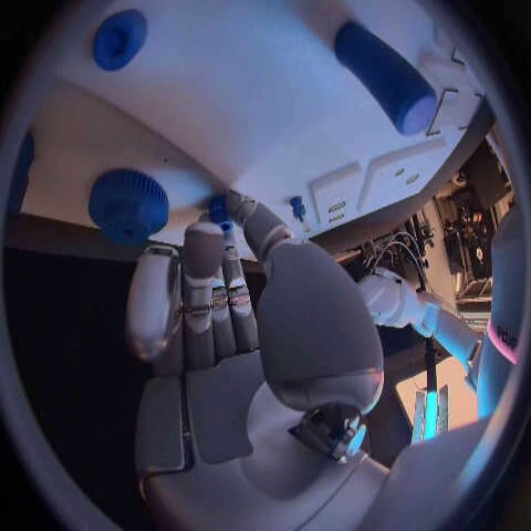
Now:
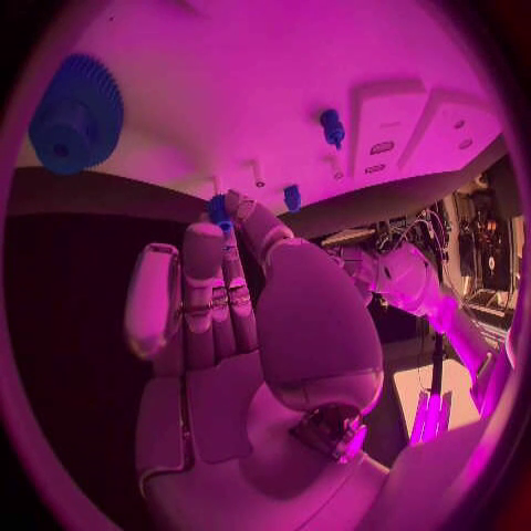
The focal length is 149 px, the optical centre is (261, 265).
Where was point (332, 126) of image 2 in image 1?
[297, 208]
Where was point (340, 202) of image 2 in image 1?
[317, 241]
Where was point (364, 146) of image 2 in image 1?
[323, 210]
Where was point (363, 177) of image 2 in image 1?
[329, 224]
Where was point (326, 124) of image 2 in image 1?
[295, 205]
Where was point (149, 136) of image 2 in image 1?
[182, 220]
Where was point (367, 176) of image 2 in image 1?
[333, 222]
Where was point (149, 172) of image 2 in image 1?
[176, 238]
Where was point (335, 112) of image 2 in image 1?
[299, 197]
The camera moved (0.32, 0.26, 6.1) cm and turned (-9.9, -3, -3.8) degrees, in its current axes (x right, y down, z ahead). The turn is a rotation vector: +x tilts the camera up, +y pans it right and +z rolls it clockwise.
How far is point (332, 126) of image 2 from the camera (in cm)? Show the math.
Same point in image 1: (297, 208)
Lens distortion: too large to triangulate
Estimated depth ~ 7.2 cm
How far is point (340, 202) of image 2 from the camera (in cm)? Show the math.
Same point in image 1: (317, 241)
Lens distortion: too large to triangulate
Estimated depth ~ 23.8 cm
